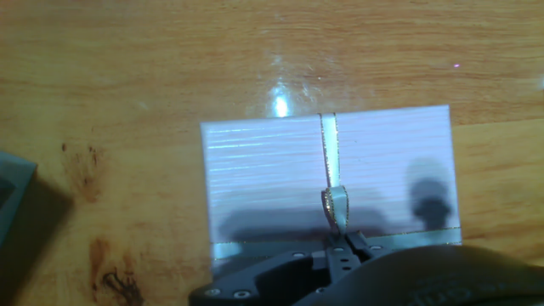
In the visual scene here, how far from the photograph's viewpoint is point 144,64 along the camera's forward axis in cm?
28.0

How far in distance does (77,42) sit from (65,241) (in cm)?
14.3

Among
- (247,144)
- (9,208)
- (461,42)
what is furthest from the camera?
(461,42)

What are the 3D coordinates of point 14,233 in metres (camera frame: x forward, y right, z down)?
(0.274, -0.187, 0.056)

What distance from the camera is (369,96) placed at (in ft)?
0.93

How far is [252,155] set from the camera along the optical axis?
0.650 ft

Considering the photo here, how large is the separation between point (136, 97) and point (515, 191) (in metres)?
0.28

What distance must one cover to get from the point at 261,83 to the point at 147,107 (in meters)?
0.08

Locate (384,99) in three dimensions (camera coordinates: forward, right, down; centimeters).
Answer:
(28.3, 7.9, -4.1)

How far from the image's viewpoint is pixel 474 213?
283 millimetres

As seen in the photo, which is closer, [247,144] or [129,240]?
[247,144]

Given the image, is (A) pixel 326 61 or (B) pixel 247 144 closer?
(B) pixel 247 144

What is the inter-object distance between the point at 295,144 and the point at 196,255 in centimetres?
12.9

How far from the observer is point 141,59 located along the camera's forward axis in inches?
11.02

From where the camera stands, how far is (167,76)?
11.02 inches

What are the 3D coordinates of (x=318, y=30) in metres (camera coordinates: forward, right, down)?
(0.283, 0.030, -0.091)

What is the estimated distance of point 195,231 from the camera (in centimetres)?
27.8

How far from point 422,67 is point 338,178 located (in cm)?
13.6

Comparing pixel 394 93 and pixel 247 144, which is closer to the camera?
pixel 247 144

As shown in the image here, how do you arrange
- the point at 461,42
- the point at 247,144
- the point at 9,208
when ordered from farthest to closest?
the point at 461,42 → the point at 9,208 → the point at 247,144

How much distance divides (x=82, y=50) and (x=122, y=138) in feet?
0.23

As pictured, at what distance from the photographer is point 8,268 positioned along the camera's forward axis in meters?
0.27

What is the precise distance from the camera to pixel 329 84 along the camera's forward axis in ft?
0.93
